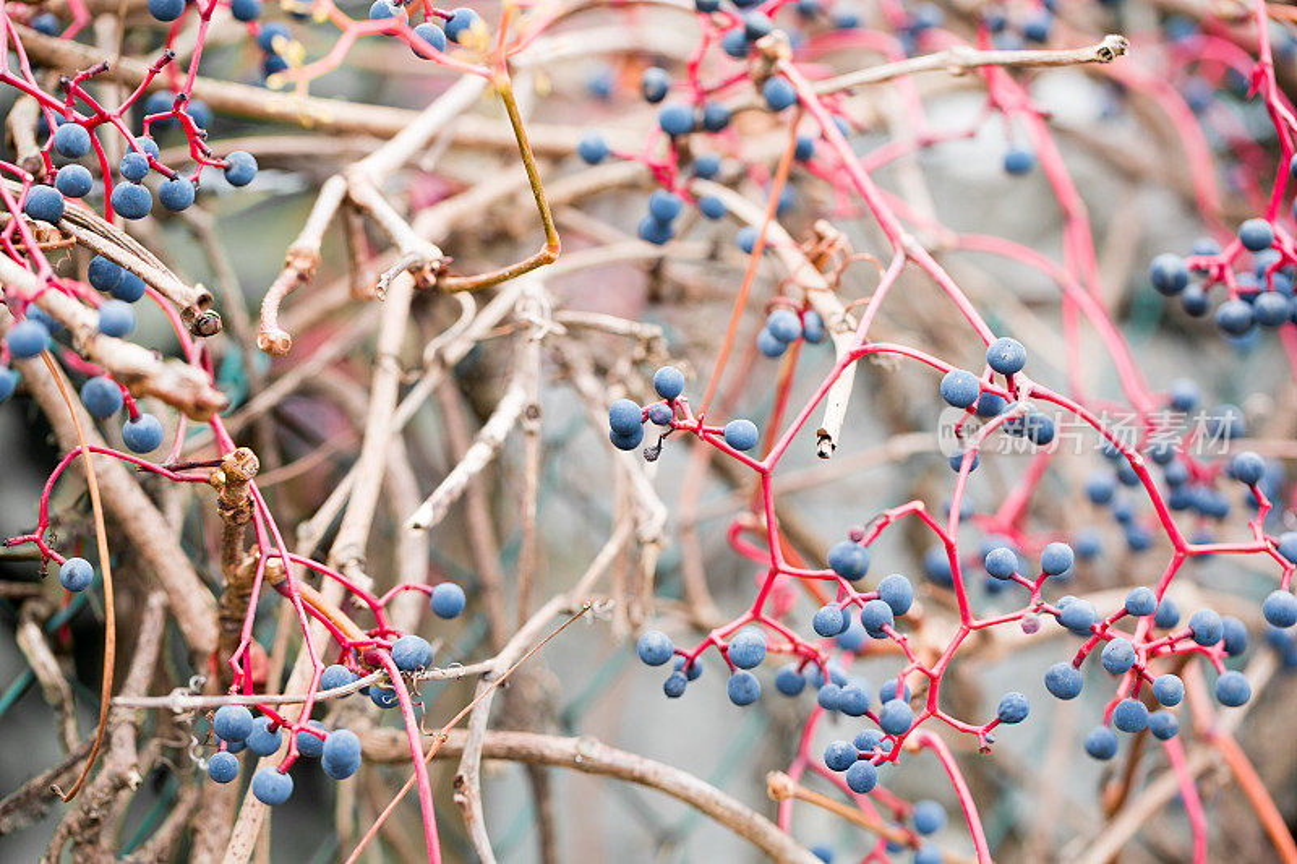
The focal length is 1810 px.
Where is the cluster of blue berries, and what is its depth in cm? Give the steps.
Pixel: (315, 731)
Edges: (214, 780), (464, 605)
Size in the image = sqrt((464 - 214)^2 + (780 - 605)^2) = 305 px
Physical size: about 6.0 cm
Depth = focal length * physical size / size in the image = 1810 * 6.0 / 305 = 35.6 cm
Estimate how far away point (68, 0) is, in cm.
46.8
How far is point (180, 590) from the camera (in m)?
0.427
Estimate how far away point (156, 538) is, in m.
0.431
